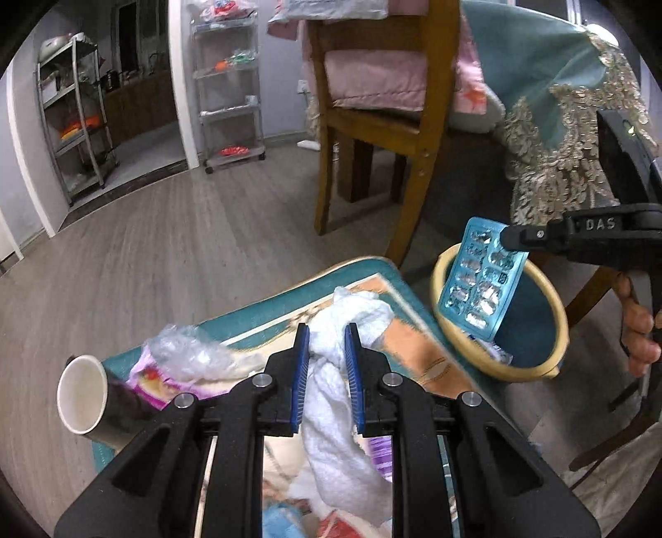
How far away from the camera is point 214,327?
30.3cm

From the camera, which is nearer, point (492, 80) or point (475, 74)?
point (475, 74)

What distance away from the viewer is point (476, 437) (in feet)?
0.165

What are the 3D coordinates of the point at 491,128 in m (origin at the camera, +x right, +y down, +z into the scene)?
(0.356, -0.311, 0.419)

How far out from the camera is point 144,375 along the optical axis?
0.637 ft

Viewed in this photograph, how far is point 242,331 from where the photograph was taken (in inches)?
11.97

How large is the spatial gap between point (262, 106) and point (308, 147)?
392 mm

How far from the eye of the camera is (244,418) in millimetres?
61

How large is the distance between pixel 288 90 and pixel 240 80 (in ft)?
1.033

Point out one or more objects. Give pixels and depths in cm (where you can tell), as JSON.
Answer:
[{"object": "wooden chair", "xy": [414, 124], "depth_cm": 40.9}, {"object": "crumpled white tissue", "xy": [331, 398], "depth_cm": 10.2}, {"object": "teal lace-trimmed tablecloth", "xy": [571, 124]}, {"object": "yellow-rimmed bin", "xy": [554, 315]}, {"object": "paper cup", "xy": [80, 398]}, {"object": "patterned mat", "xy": [292, 294], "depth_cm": 35.0}]

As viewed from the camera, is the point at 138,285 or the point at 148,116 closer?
the point at 138,285

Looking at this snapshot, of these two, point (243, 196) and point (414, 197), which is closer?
point (414, 197)

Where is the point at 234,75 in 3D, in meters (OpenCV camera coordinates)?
(-0.519, -1.055, 1.015)

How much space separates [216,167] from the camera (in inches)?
48.61

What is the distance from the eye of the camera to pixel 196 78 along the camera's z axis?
0.854 metres

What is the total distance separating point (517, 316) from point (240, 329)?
0.497 meters

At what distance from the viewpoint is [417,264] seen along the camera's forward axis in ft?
2.448

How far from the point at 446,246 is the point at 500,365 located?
628 millimetres
